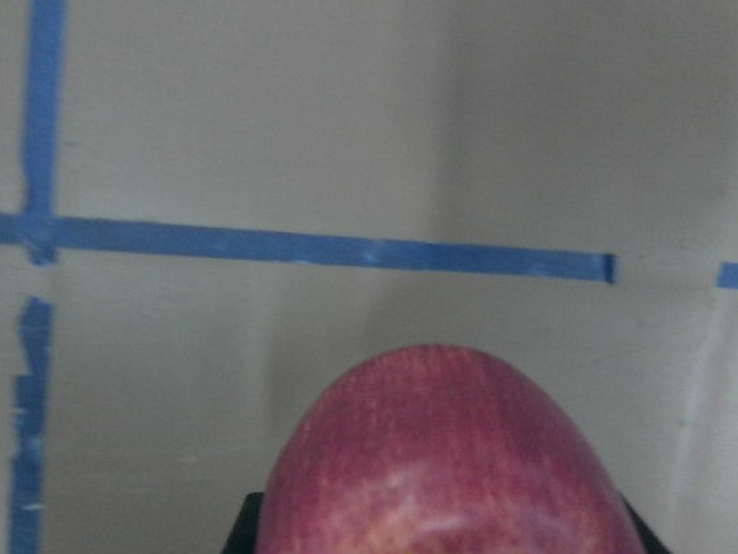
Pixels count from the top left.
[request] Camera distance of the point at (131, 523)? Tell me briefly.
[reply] Depth: 210 mm.
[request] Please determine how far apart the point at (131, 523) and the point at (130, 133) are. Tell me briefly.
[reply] About 129 mm apart.
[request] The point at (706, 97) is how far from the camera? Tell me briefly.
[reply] Looks like 220 mm.
